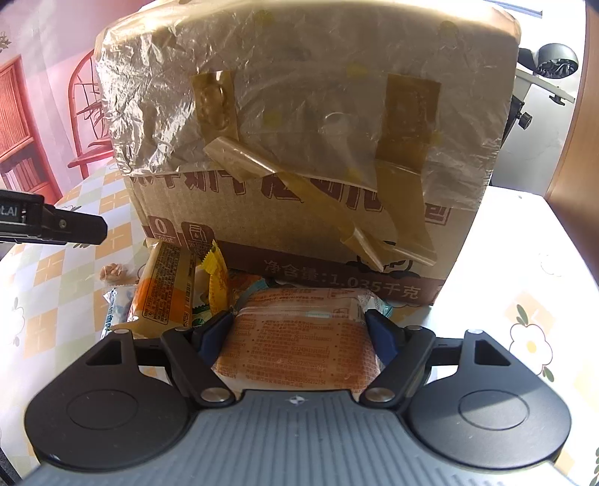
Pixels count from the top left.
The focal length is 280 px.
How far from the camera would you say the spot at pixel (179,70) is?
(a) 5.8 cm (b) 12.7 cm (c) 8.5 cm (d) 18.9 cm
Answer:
(b) 12.7 cm
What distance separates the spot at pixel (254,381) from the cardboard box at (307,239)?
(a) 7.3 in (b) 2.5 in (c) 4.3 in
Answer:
(c) 4.3 in
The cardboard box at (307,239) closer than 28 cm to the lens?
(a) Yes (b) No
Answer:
(a) Yes
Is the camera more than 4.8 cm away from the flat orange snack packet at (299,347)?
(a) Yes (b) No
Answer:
(a) Yes
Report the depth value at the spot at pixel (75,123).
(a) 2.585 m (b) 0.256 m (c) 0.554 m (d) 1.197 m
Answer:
(c) 0.554 m
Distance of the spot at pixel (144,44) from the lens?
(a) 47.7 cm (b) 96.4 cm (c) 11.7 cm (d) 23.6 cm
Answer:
(c) 11.7 cm
